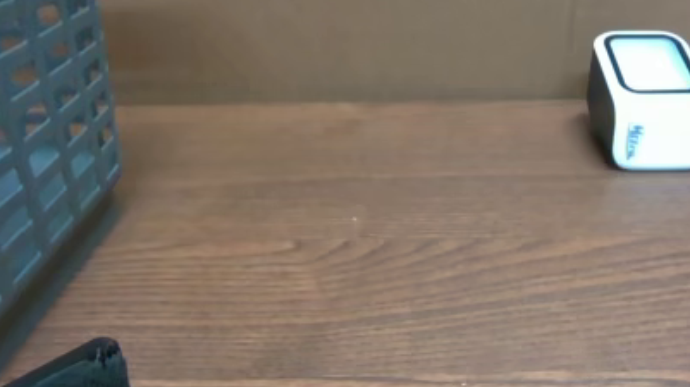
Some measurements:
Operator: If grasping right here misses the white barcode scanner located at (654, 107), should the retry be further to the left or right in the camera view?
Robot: right
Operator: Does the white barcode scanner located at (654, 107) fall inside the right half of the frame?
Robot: yes
